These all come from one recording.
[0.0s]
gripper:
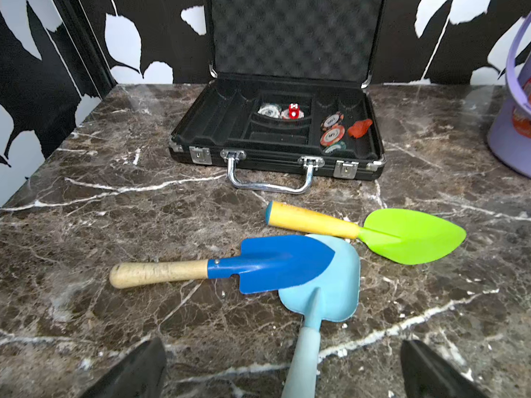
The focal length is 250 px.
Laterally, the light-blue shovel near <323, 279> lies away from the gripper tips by 0.040m to the right.
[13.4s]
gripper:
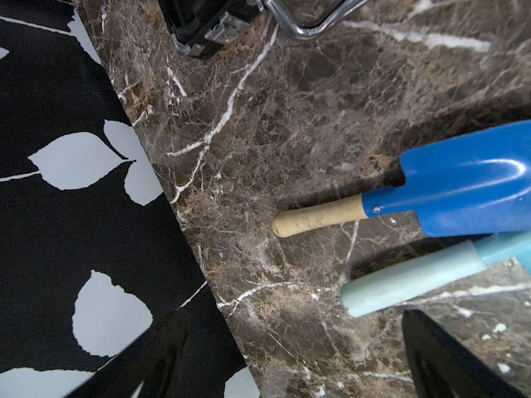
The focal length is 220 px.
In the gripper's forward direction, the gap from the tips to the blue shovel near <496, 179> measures 0.046m.
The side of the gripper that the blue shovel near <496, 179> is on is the right.
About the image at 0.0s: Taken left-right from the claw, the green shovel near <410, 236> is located 0.146m to the right.
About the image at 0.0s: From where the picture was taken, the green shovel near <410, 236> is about 0.277m away.
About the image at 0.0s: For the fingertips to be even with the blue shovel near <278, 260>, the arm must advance 0.131m.
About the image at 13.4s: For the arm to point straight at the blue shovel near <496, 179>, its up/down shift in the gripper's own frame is 0.041m up.
